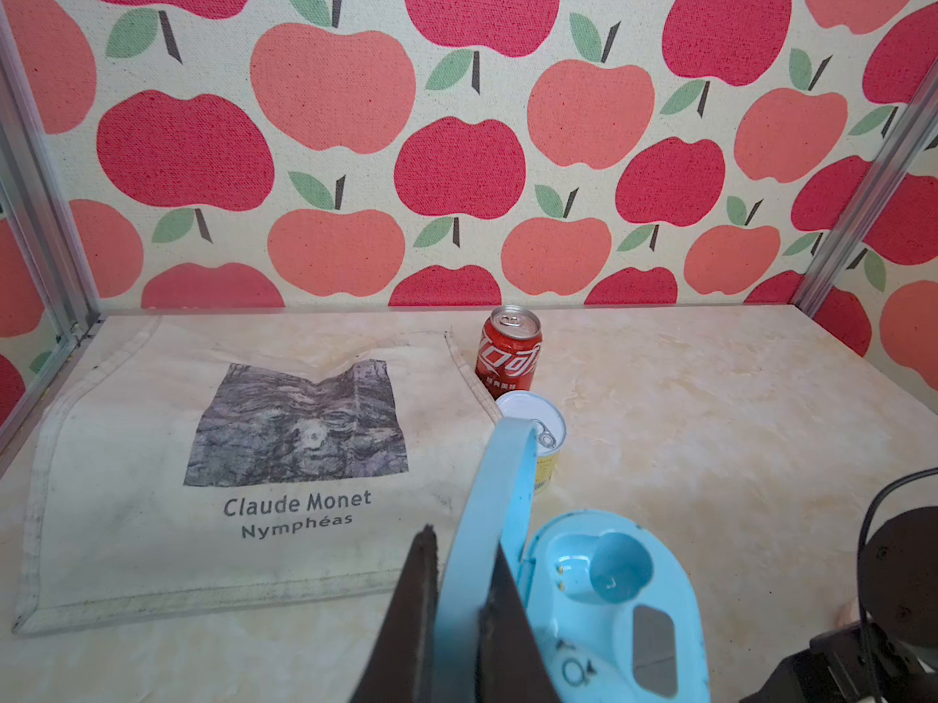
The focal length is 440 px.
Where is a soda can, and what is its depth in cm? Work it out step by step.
Position in the image: (509, 349)
Endpoints: (479, 347), (537, 357)
Size in pixels = sqrt((537 - 479)^2 + (357 - 347)^2) = 59 px
Real size ≈ 6.0 cm
Distance = focal length * real size / size in pixels = 440 * 6.0 / 59 = 44.7 cm
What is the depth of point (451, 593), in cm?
7.4
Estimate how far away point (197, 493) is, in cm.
31.6
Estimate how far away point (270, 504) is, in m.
0.321
